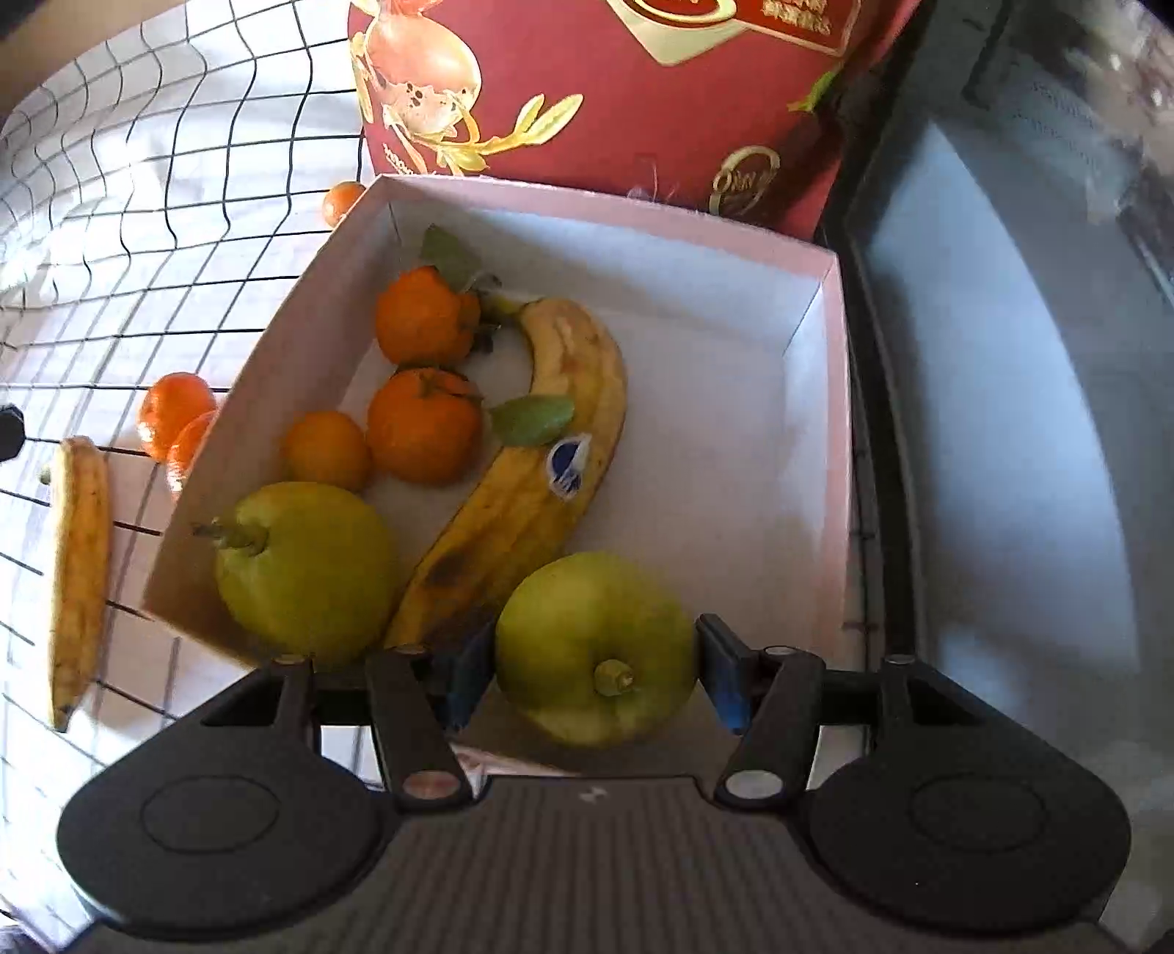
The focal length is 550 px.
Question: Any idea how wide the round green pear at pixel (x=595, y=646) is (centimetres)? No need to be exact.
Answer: I'd estimate 4 cm.

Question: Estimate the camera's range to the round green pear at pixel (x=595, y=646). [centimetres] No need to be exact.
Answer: Roughly 11 cm from the viewpoint.

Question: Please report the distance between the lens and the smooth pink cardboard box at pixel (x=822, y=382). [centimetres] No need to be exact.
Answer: It's about 18 cm away.

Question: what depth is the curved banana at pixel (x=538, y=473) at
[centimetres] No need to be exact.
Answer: Somewhere near 18 cm.

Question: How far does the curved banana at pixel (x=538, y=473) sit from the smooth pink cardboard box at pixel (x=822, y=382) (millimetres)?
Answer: Roughly 103 mm.

